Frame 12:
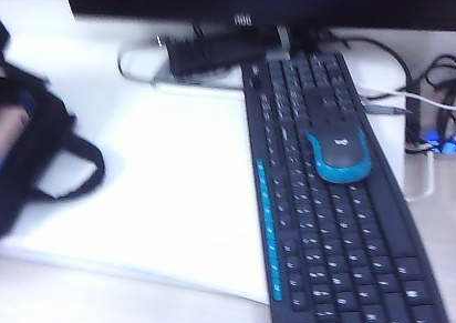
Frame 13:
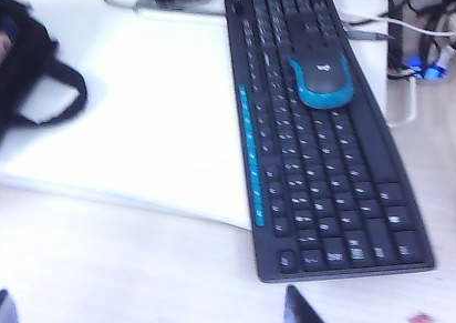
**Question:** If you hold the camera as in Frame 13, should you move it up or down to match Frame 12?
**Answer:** up

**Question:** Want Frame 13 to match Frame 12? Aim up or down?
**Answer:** up

